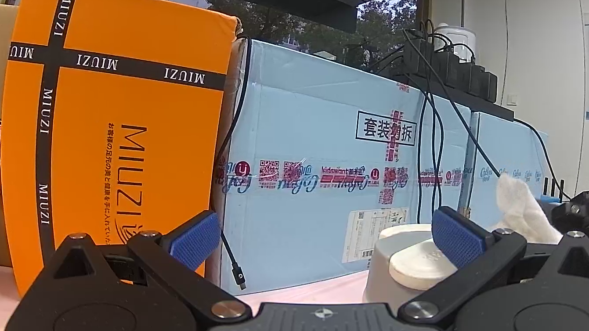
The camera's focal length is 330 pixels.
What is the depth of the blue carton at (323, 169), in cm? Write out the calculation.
Physical span ≈ 29.5 cm
Edges: (292, 286), (351, 68)
Span in the image = √((351 − 292)² + (286 − 68)²) = 226 px
Distance = focal length × physical span ÷ span in the image = 330 × 29.5 ÷ 226 = 43.1 cm
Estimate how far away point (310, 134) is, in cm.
39.5
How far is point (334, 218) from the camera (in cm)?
42.8
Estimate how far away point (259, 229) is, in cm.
35.7
